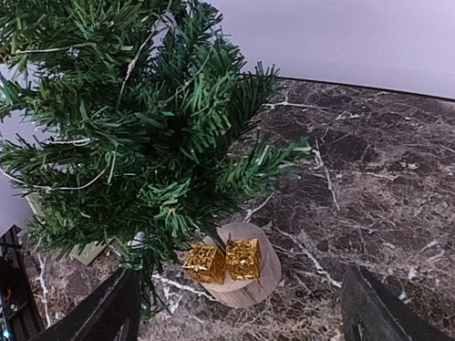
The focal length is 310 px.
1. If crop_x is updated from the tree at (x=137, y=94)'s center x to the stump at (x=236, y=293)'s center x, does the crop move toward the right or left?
right
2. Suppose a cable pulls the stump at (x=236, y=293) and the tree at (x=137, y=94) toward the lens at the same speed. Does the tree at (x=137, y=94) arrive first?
yes
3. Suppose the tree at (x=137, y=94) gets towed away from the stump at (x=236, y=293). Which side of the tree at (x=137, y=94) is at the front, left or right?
left
